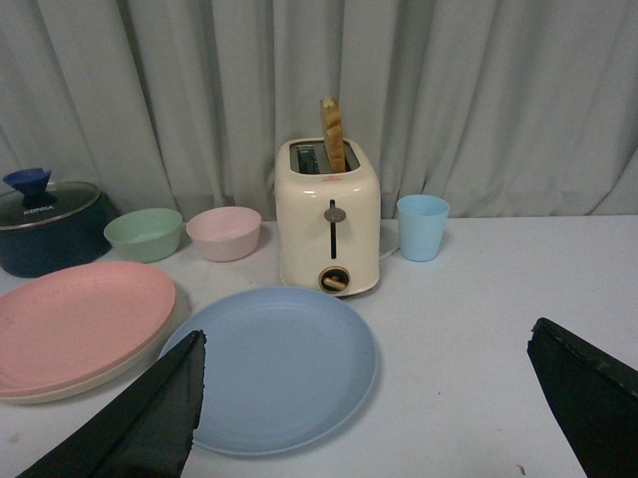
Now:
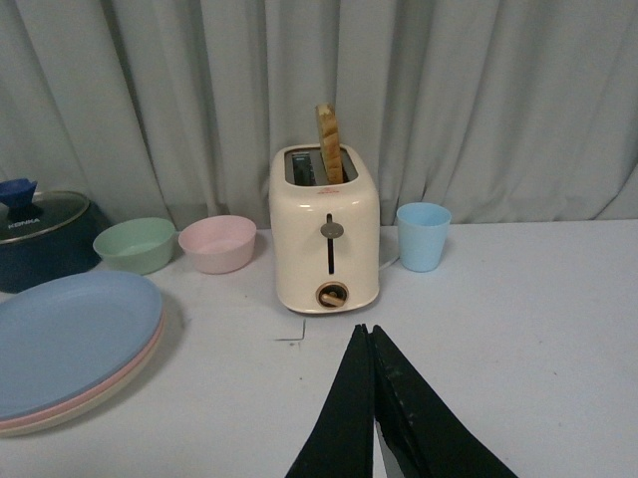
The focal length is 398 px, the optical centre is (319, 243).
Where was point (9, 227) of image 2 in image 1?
[24, 213]
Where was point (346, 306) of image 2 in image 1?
[347, 290]
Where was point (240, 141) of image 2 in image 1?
[247, 134]
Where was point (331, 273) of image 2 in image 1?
[333, 257]
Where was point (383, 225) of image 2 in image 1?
[384, 217]
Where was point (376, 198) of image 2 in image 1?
[377, 186]
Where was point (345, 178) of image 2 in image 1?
[347, 168]
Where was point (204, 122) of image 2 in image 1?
[213, 116]
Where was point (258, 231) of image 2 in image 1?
[263, 222]
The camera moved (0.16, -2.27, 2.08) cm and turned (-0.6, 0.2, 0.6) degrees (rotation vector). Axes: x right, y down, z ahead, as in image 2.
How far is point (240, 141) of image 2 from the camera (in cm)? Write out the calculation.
Same point in image 1: (247, 134)
Lens distortion: small
Without the rotation = (247, 134) rotated by (0.6, -0.2, -0.6) degrees = (244, 130)
Parallax in y = 130 - 141 = -11 px
Pixels from centre = 130 - 243 = -113 px
Depth = (focal length * move down - pixels from centre * move ahead) / parallax = (398 * (-2.27) - (-113) * 2.08) / (-11) = (-903.46 - (-235.04)) / (-11) = -668.42 / (-11) = 60.8 cm
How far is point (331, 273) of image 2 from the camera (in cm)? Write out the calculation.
Same point in image 1: (333, 257)
Lens distortion: small
Without the rotation = (333, 257) rotated by (0.6, -0.2, -0.6) degrees = (332, 253)
Parallax in y = 253 - 273 = -20 px
Pixels from centre = 253 - 243 = 10 px
Depth = (focal length * move down - pixels from centre * move ahead) / parallax = (398 * (-2.27) - 10 * 2.08) / (-20) = (-903.46 - 20.8) / (-20) = -924.26 / (-20) = 46.2 cm
